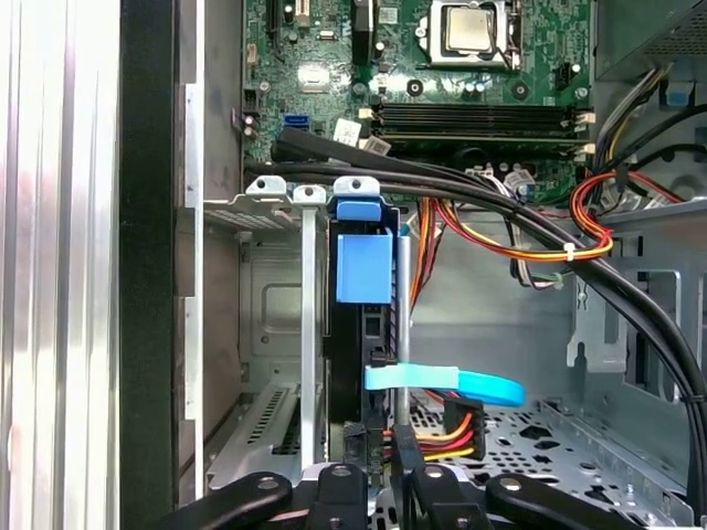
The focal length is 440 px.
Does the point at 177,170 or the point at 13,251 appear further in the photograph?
the point at 13,251

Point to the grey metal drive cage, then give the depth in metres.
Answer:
(309, 288), 0.172 metres

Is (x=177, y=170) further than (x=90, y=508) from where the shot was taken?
No

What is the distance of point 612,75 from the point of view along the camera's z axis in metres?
0.31

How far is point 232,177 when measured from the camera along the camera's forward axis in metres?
0.29

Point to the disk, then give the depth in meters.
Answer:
(359, 330), 0.174 meters

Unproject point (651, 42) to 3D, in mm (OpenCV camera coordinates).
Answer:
(183, -141, 266)

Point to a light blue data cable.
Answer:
(465, 382)

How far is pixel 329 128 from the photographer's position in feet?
1.01

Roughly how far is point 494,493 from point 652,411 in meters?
0.20

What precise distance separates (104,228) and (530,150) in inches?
12.31

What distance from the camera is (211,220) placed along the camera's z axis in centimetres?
23.4

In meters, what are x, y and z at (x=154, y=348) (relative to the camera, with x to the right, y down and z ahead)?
(-0.069, 0.027, 0.151)

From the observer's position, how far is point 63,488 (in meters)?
0.33

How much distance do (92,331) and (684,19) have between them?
432mm

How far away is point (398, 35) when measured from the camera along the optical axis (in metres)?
0.31

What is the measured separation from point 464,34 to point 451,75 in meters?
0.03

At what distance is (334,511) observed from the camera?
0.09 metres

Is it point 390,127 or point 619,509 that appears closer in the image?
point 619,509

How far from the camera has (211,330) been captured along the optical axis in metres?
0.25
